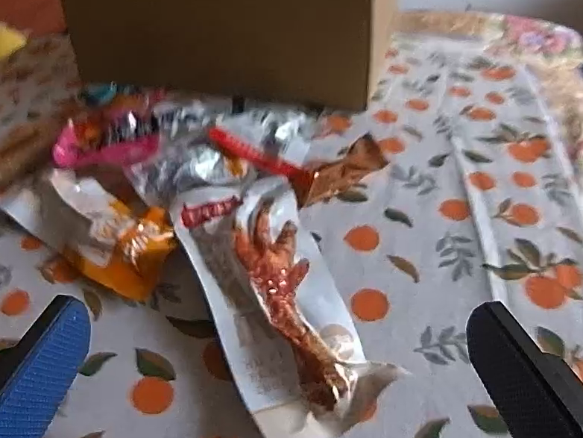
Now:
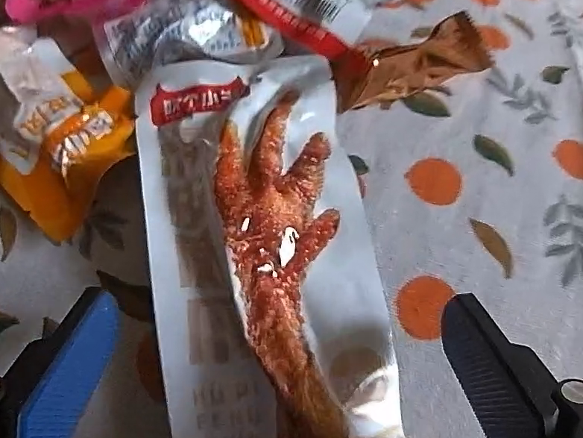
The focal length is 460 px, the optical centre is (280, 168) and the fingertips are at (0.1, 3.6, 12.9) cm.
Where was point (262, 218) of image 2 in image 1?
[266, 266]
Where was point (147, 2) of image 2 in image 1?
[160, 151]
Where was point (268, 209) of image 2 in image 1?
[268, 261]
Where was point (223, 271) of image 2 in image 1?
[249, 297]
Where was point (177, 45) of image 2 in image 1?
[188, 179]
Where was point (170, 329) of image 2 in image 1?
[226, 333]
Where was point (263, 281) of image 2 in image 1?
[274, 296]
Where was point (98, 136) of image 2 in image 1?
[153, 237]
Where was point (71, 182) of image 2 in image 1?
[140, 267]
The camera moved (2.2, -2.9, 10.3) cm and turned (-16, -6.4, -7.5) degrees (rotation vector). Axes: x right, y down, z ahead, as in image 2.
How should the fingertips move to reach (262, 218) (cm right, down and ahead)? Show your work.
Same point in image 1: (266, 266)
Lens distortion: small
Without the rotation = (266, 266) rotated by (16, 6.4, 7.5) degrees = (313, 137)
Disparity in y = 137 − 218 = -81 px
Pixels from centre = 137 − 168 = -31 px
Depth = (focal length × move down − pixels from centre × move ahead) / disparity = (460 × (-2.9) − (-31) × 10.3) / (-81) = (-1334 − (-319.3)) / (-81) = -1014.7 / (-81) = 12.5 cm
Right of the camera = (x − centre x) × depth / focal length = (262 − 280) × 12.5 / 460 = -0.5 cm
Down from the camera = (y − centre y) × depth / focal length = (218 − 168) × 12.5 / 460 = 1.4 cm
Offset = (right, down, depth) − fingertips = (-0.5, 1.4, 12.5) − (0.1, 3.6, 12.9) = (-0.6, -2.2, -0.4) cm
Between the fingers? no
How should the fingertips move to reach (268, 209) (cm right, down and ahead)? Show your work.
Same point in image 1: (268, 261)
Lens distortion: small
Without the rotation = (268, 261) rotated by (16, 6.4, 7.5) degrees = (316, 133)
Disparity in y = 133 − 209 = -76 px
Pixels from centre = 133 − 168 = -35 px
Depth = (focal length × move down − pixels from centre × move ahead) / disparity = (460 × (-2.9) − (-35) × 10.3) / (-76) = (-1334 − (-360.5)) / (-76) = -973.5 / (-76) = 12.8 cm
Right of the camera = (x − centre x) × depth / focal length = (268 − 280) × 12.8 / 460 = -0.3 cm
Down from the camera = (y − centre y) × depth / focal length = (209 − 168) × 12.8 / 460 = 1.1 cm
Offset = (right, down, depth) − fingertips = (-0.3, 1.1, 12.8) − (0.1, 3.6, 12.9) = (-0.4, -2.5, -0.1) cm
Between the fingers? no
